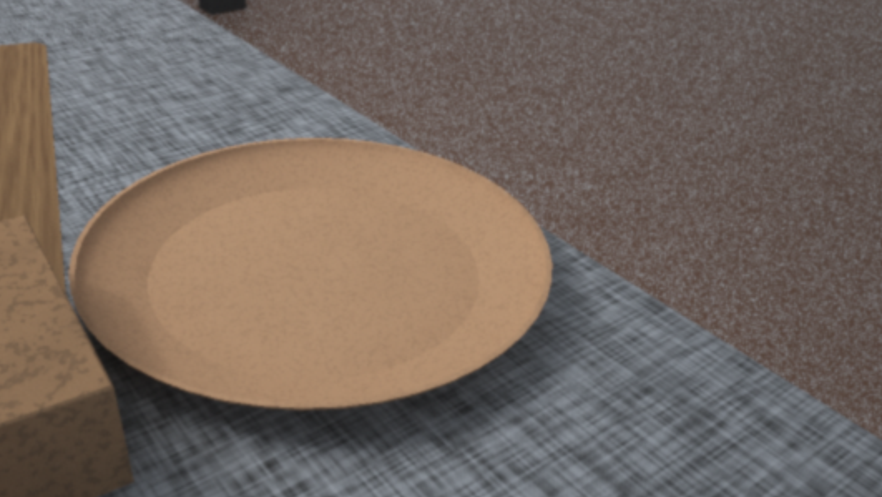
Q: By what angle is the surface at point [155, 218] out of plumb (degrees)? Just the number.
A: 69
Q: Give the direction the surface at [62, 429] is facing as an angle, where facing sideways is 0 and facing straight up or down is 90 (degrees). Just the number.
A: 0
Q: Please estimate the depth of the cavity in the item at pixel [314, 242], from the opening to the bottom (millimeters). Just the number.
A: 14
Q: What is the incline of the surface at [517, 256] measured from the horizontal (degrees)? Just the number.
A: 25
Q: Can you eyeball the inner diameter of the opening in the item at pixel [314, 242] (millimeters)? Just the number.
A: 201
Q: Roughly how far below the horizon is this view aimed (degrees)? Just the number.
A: 33
